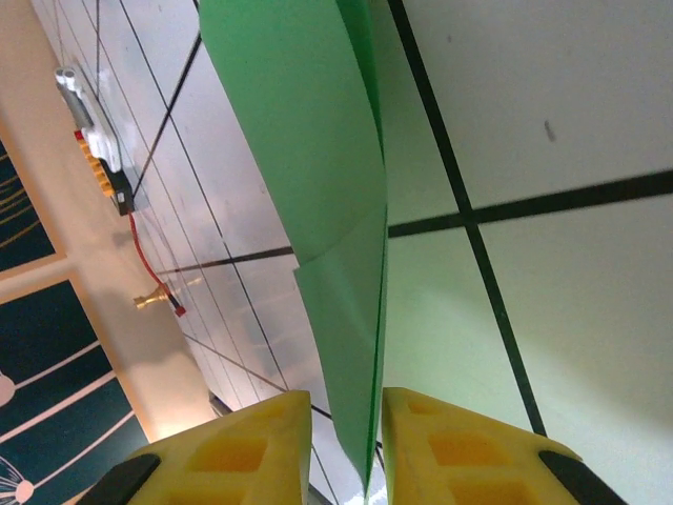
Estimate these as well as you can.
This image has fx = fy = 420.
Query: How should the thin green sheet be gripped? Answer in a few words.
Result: Gently, to avoid creasing it.
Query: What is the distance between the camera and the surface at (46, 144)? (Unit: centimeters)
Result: 62.3
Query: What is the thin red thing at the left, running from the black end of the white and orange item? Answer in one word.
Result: Cord
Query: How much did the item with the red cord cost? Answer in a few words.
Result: Can't tell from the photo.
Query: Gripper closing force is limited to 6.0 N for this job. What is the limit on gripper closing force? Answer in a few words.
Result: 6.0 N
